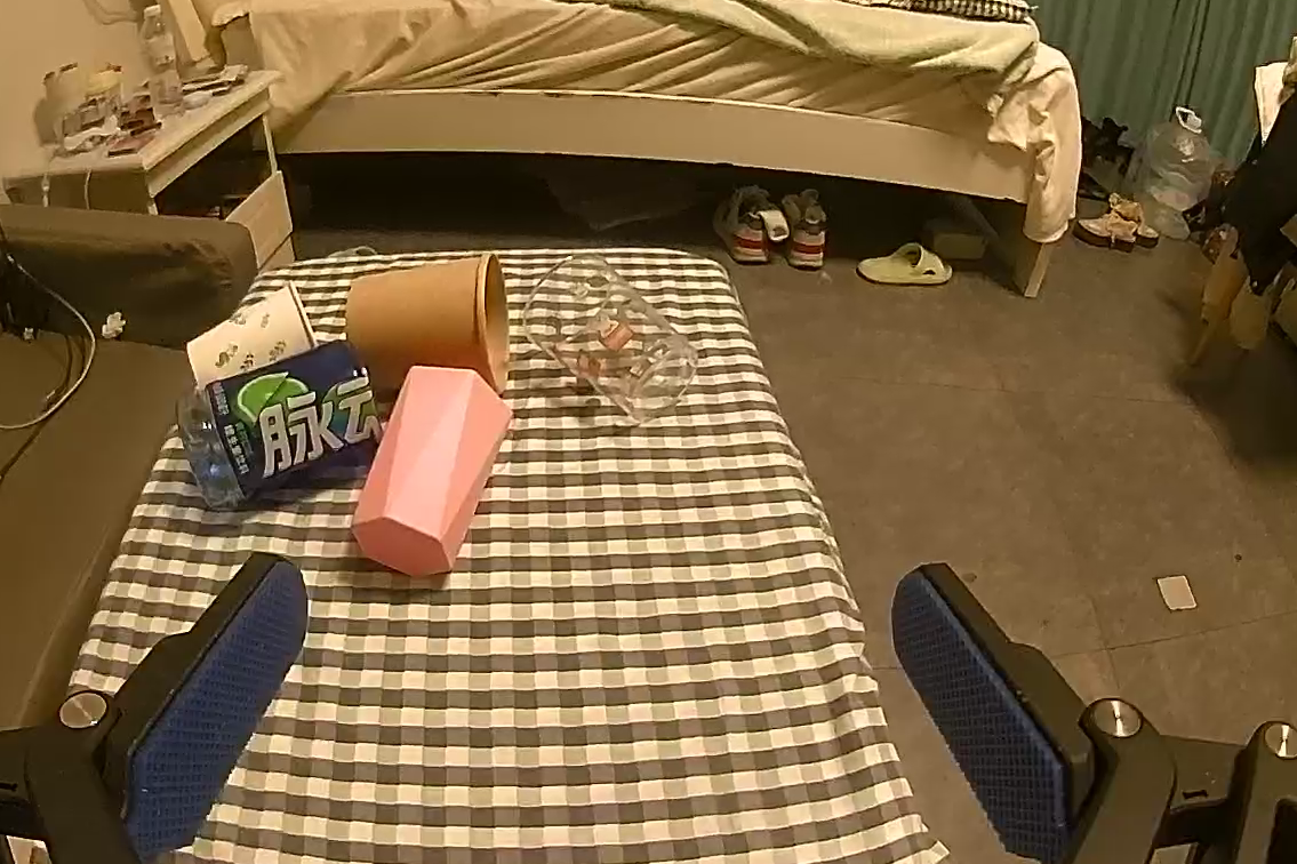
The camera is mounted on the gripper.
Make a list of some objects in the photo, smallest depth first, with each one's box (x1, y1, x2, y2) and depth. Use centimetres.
pink plastic cup: [353, 366, 512, 577]; 34.6 cm
blue labeled plastic bottle: [178, 341, 381, 509]; 35.2 cm
white paper cup: [186, 287, 317, 384]; 39.6 cm
brown paper bucket: [345, 254, 510, 392]; 39.8 cm
clear plastic container: [523, 255, 697, 423]; 45.2 cm
clear plastic container: [141, 5, 184, 120]; 101.8 cm
white nightstand: [3, 71, 294, 270]; 127.8 cm
sneaker: [782, 187, 826, 271]; 156.0 cm
green slipper: [858, 242, 952, 286]; 157.6 cm
sneaker: [714, 186, 788, 264]; 158.1 cm
sneaker: [1074, 194, 1160, 251]; 180.2 cm
clear plastic container: [1132, 106, 1218, 240]; 182.6 cm

